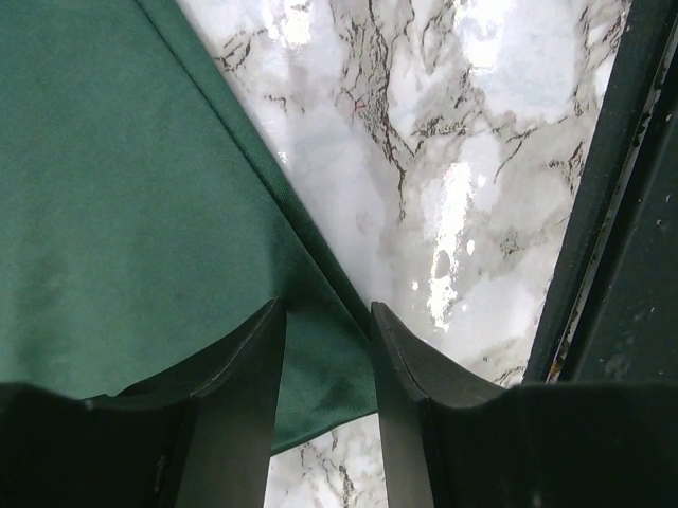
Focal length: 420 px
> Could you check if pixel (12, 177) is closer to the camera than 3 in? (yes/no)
No.
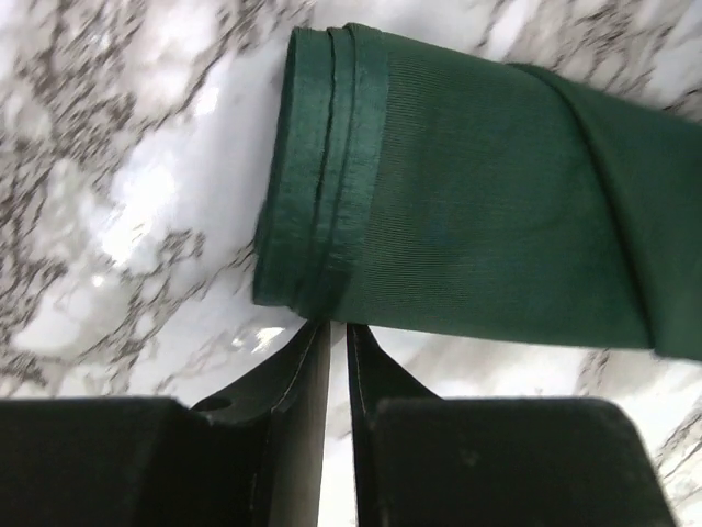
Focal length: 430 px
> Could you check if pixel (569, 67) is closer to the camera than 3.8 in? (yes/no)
No.
